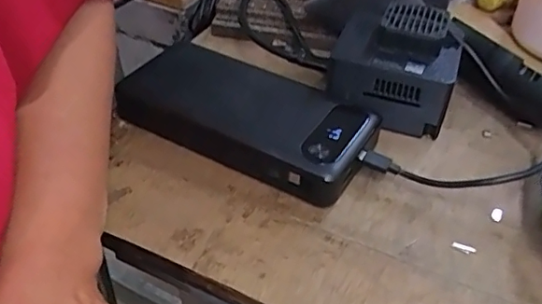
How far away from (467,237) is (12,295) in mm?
218

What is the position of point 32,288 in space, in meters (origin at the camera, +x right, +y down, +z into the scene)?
(-0.094, 0.054, 0.216)

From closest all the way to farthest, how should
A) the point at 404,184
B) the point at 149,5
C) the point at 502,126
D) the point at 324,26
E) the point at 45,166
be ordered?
the point at 45,166
the point at 404,184
the point at 502,126
the point at 324,26
the point at 149,5

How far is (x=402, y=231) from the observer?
0.290m

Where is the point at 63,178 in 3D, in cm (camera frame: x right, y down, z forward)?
(-9.7, 1.2, 25.5)

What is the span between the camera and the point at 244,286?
0.261 metres

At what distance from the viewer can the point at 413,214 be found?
0.991 feet

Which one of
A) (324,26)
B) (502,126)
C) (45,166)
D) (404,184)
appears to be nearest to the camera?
(45,166)

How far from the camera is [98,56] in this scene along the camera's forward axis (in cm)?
31.4

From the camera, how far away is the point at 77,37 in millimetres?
300

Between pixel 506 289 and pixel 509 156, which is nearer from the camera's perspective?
pixel 506 289

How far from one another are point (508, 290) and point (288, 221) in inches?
4.46

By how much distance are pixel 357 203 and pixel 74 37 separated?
0.591 feet

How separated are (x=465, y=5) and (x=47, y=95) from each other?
356 millimetres

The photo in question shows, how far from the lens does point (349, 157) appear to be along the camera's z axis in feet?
1.005

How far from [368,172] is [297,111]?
55mm

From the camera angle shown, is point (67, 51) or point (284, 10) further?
point (284, 10)

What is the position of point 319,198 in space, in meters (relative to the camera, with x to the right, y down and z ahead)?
(0.026, 0.025, 0.295)

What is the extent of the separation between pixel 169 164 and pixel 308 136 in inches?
3.36

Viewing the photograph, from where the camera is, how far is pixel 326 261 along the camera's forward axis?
275 mm

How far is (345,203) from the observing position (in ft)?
1.002

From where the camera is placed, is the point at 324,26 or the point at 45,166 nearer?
the point at 45,166

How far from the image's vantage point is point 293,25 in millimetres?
427
